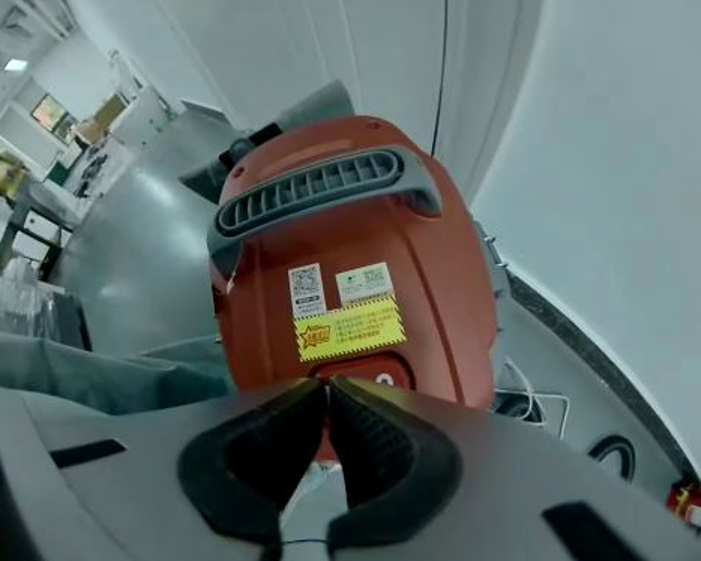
closer one (pixel (467, 360), pixel (119, 227)) - pixel (467, 360)
distance camera to the yellow label located at (348, 324) - 12.7 centimeters
closer to viewer pixel (306, 264) vs pixel (315, 180) - pixel (315, 180)
closer: pixel (228, 63) or pixel (297, 191) - pixel (297, 191)
depth reading for pixel (276, 398) - 7.8 centimeters
distance pixel (276, 398) to the yellow label located at (348, 324) - 5.9 centimeters
